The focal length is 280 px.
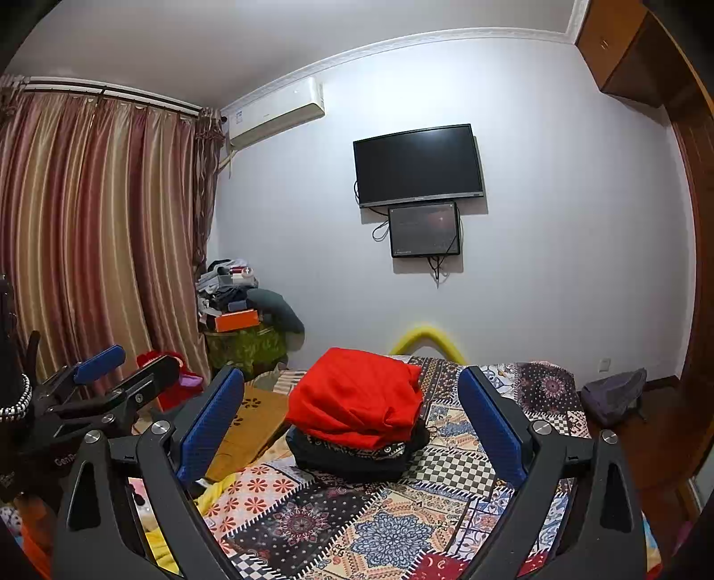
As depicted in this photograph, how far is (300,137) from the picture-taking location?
1.756 metres

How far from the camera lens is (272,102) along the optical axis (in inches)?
67.24

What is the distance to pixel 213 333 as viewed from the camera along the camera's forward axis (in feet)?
5.145

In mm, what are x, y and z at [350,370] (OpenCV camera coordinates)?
(5, 130, 471)

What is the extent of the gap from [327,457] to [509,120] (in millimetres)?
1902

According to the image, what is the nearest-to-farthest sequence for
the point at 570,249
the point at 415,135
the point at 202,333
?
the point at 570,249, the point at 415,135, the point at 202,333

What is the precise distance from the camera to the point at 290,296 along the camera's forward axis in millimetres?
1821

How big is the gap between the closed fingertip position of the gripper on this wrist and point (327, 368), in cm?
35.3

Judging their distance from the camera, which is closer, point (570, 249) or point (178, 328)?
point (570, 249)

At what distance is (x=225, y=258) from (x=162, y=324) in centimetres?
80.9

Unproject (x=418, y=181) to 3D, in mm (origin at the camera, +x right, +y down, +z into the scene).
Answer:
(398, -646, 1415)

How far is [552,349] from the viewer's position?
4.013 ft

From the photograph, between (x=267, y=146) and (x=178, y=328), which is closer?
(x=178, y=328)

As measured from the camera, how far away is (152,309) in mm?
1362

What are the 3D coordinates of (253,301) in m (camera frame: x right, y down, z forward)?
(-0.574, 0.028, 1.615)

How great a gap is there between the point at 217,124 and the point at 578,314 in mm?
2989

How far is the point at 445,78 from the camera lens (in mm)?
1341

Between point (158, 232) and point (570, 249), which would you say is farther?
point (158, 232)

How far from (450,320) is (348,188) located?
1012mm

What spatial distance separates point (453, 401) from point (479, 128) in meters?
1.540

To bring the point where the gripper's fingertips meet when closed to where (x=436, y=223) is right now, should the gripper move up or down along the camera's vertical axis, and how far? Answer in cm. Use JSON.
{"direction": "up", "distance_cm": 42.9}

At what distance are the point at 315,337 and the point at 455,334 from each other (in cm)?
87.3

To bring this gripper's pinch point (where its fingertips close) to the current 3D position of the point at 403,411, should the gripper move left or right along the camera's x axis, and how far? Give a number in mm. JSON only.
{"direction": "right", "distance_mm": 87}

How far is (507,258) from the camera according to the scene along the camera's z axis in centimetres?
131.2

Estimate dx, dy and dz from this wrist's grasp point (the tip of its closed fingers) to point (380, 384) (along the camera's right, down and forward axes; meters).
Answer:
(0.054, 0.111, 0.314)

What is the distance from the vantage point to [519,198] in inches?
49.49

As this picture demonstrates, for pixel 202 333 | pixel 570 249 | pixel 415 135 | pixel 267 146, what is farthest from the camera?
pixel 267 146
